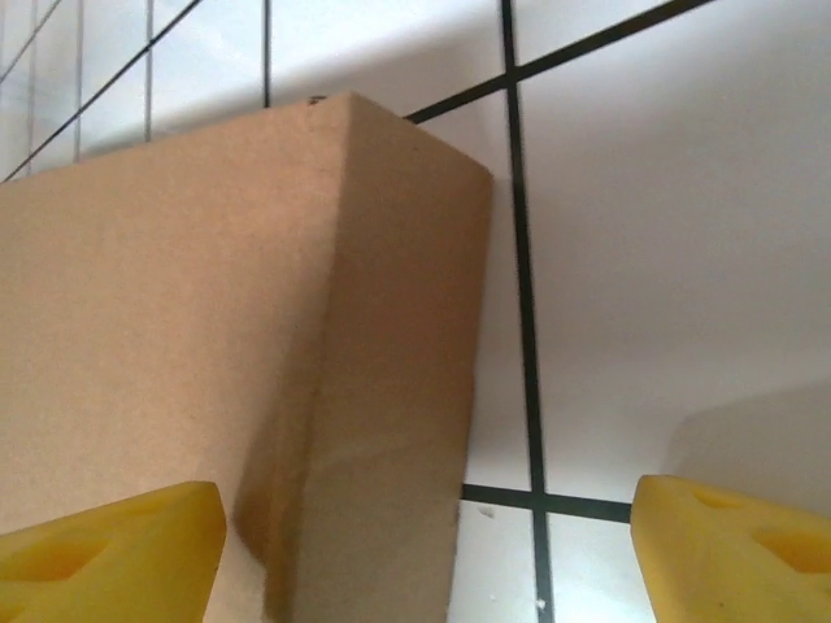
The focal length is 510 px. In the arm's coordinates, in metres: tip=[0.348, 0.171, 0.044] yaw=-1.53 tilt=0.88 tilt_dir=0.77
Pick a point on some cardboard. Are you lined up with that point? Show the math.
Cardboard: pixel (240, 297)
Spot straight below the gripper: (513, 481)
Error right in the image ≈ -0.031 m
Error up in the image ≈ 0.040 m
Image right, in the arm's axes = (cos(yaw), sin(yaw)) = (cos(-1.53), sin(-1.53)) = (0.041, -0.999)
Image up, in the arm's axes = (-sin(yaw), cos(yaw)) = (0.999, 0.041)
Move = error right × image right + error up × image up = -0.031 × (0.041, -0.999) + 0.040 × (0.999, 0.041) = (0.039, 0.033) m
Goal = tip + move = (0.348, 0.171) + (0.039, 0.033) = (0.387, 0.204) m
Length of the move = √(0.039² + 0.033²) = 0.051 m
Lined up (within 0.02 m)? 0.051 ≥ 0.02, so no
